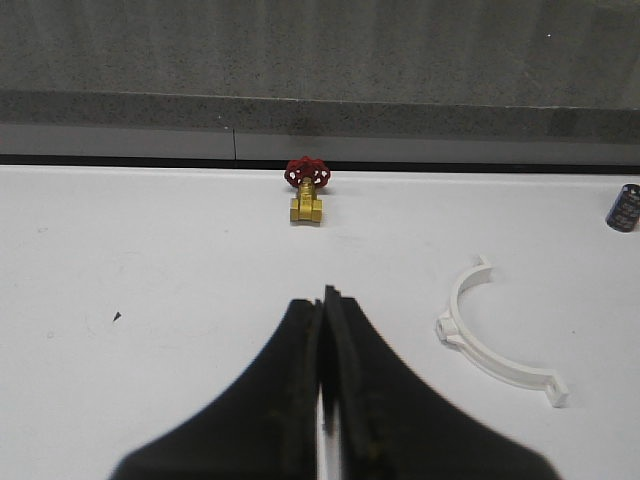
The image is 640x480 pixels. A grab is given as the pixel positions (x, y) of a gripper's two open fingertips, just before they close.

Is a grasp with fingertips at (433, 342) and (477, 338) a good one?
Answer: Yes

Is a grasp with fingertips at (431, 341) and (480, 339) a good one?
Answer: Yes

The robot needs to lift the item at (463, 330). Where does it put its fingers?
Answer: [[427, 334], [472, 329]]

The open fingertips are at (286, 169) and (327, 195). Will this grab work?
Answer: No

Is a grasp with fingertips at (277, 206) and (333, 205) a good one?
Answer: Yes

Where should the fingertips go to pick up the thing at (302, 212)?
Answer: [[287, 193], [324, 194]]

